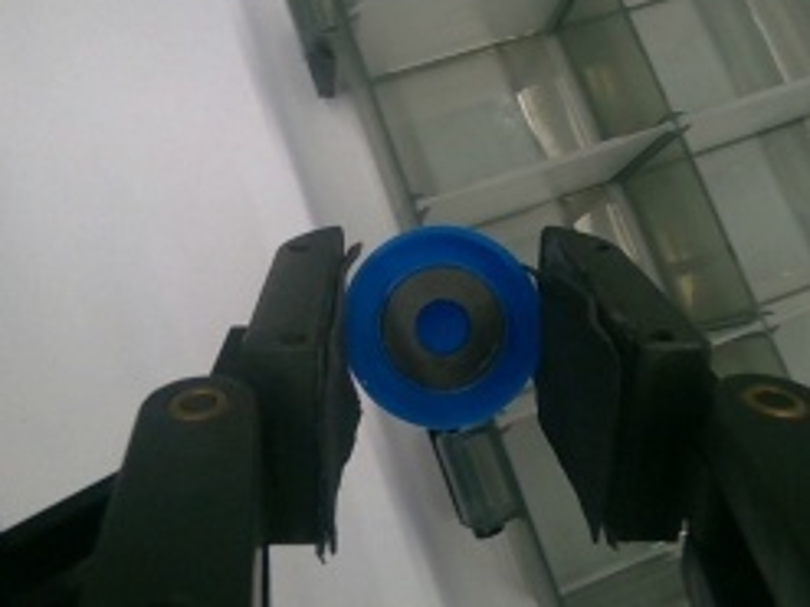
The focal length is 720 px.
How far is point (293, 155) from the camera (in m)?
0.199
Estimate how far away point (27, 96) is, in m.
0.199
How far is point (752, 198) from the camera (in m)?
0.203
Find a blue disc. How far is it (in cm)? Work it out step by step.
Pixel: (470, 316)
Opposite edges: (442, 228), (442, 428)
Size in pixels = 428 - 228 = 200 px
Real size: about 2.6 cm
Distance = focal length * real size / size in pixels = 720 * 2.6 / 200 = 9.4 cm
